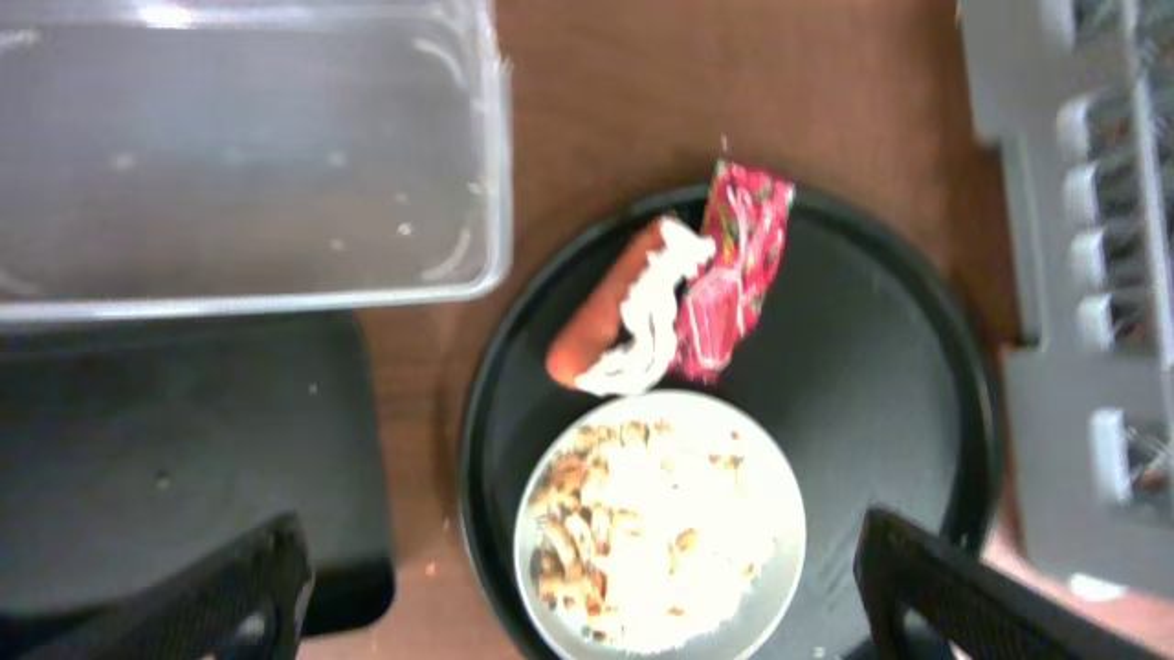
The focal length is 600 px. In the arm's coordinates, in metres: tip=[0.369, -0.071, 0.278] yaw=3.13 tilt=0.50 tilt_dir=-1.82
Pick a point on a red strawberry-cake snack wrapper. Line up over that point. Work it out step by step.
Red strawberry-cake snack wrapper: at (747, 209)
Spot straight below the gripper: (529, 395)
Gap right in the picture ≈ 0.135 m
Gap up in the picture ≈ 0.119 m
Picture right, in the arm's axes = (cos(yaw), sin(yaw)) = (cos(3.13), sin(3.13)) = (-1.000, 0.012)
Picture up, in the arm's axes = (-sin(yaw), cos(yaw)) = (-0.012, -1.000)
Move = gap right × picture right + gap up × picture up = 0.135 × (-1.000, 0.012) + 0.119 × (-0.012, -1.000) = (-0.136, -0.117) m
Target = tip + move = (0.369, -0.071) + (-0.136, -0.117) = (0.233, -0.188) m
Length of the move = √((-0.136)² + (-0.117)²) = 0.179 m
Lined up to begin with (within 0.02 m)? 0.179 ≥ 0.02, so no
